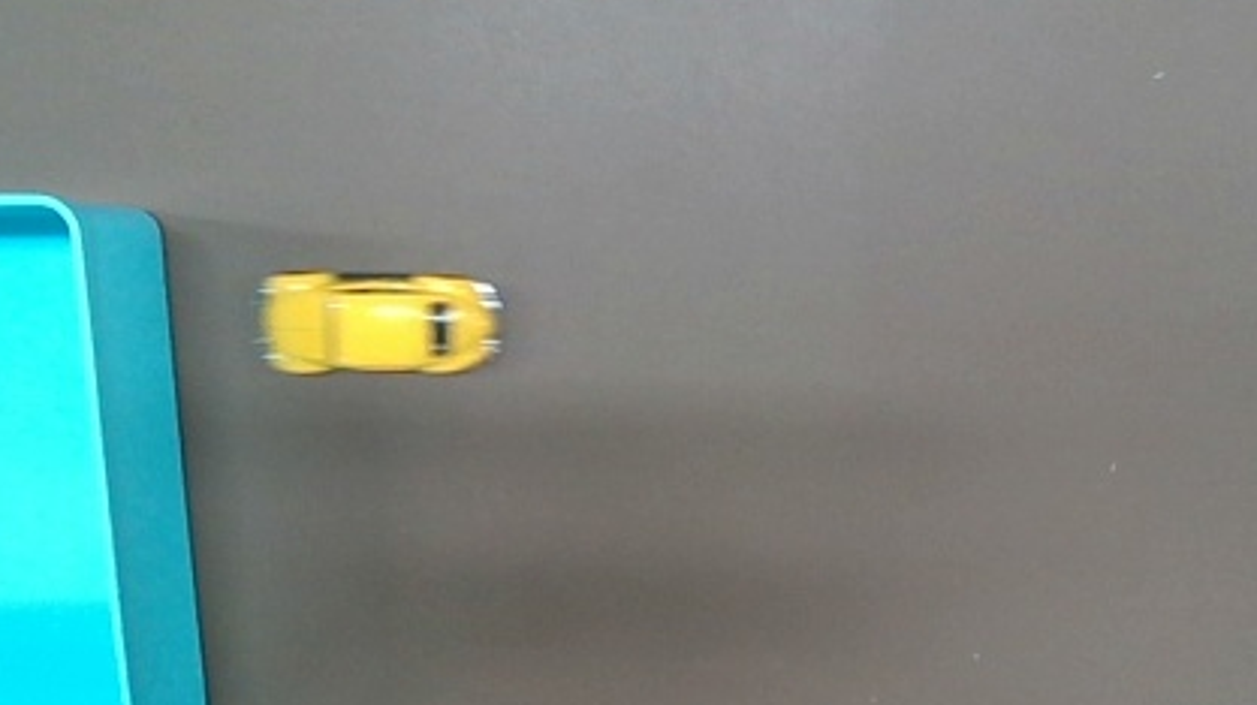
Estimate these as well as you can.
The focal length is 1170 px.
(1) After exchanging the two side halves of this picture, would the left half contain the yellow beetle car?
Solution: no
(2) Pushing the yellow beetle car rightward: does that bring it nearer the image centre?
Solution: yes
